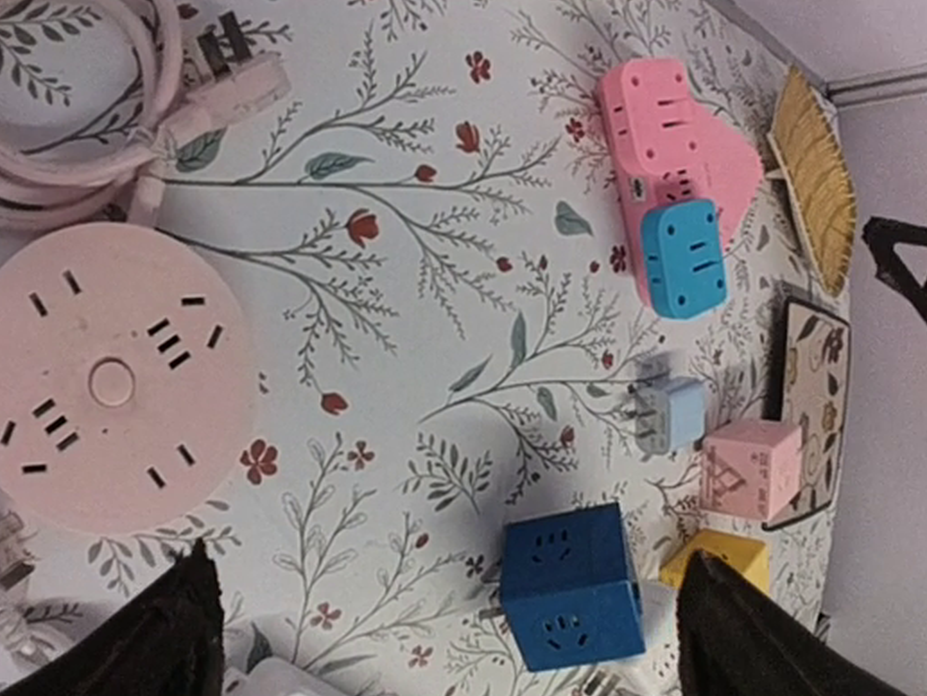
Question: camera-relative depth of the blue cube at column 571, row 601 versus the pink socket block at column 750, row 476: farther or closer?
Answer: closer

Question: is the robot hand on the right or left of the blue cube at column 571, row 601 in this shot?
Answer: left

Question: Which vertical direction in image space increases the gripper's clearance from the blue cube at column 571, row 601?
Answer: up

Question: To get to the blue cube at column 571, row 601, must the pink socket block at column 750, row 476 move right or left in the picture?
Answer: left

